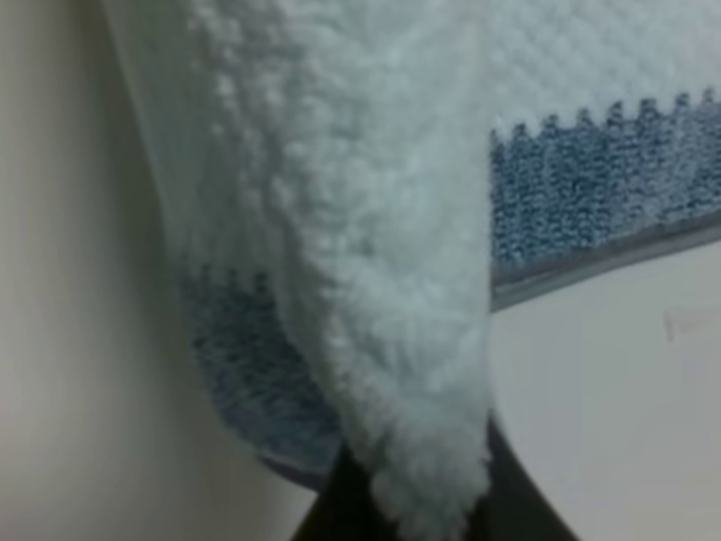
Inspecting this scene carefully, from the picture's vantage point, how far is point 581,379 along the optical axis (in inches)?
10.98

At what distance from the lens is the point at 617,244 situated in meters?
0.247

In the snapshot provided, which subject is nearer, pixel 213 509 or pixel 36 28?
pixel 36 28

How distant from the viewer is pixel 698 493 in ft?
0.997

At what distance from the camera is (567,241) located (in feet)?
0.789

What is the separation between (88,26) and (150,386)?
0.298 feet

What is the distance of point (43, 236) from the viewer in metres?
0.227

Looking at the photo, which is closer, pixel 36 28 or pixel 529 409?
pixel 36 28

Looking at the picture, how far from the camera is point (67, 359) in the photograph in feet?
0.781

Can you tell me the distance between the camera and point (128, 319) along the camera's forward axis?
23.9 centimetres

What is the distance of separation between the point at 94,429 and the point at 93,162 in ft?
0.227

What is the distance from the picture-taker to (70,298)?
0.233m

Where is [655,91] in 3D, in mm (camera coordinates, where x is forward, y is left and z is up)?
(231, -73, 44)

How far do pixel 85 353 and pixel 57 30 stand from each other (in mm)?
79

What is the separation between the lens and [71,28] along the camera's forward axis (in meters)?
0.215

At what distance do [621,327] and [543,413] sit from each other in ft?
0.113

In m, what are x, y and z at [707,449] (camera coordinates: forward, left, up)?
(0.300, -0.110, -0.057)

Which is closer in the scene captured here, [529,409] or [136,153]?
[136,153]

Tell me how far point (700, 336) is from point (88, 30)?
0.639ft

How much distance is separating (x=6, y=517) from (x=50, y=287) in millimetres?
63

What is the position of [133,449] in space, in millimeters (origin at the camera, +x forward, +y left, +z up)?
(249, 59, -46)
